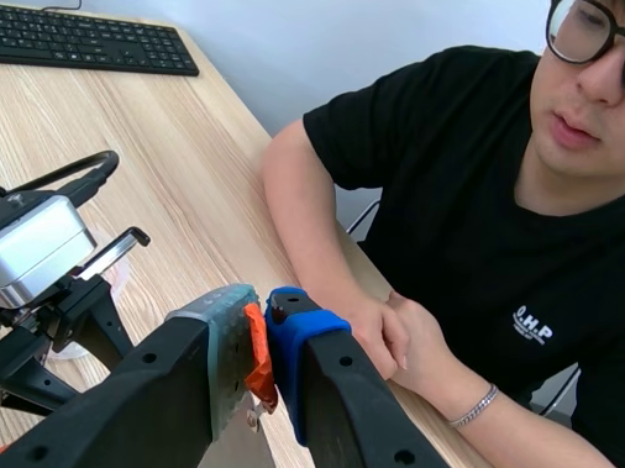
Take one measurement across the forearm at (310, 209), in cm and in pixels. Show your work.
Physical size ≈ 7.8 cm
Opposite edges: (273, 219), (334, 203)
Apparent size = √((334 − 273)² + (219 − 203)²) = 63 px
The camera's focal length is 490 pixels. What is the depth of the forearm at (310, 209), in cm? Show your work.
Depth = focal length × physical size / apparent size = 490 × 7.8 / 63 = 60.7 cm
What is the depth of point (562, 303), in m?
0.536
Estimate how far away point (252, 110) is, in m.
0.947
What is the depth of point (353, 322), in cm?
48.7
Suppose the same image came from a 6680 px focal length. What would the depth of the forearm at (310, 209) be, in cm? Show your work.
Depth = focal length × physical size / apparent size = 6680 × 7.8 / 63 = 827.0 cm
